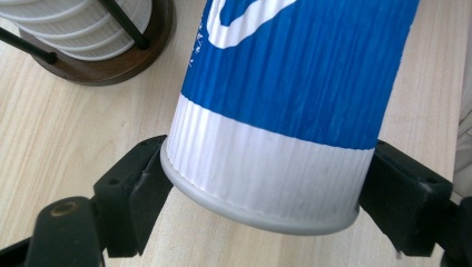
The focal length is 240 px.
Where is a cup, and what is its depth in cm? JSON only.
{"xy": [267, 111], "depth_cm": 5.5}
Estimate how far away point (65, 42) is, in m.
0.141
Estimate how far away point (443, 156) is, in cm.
16.6
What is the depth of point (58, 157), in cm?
16.8
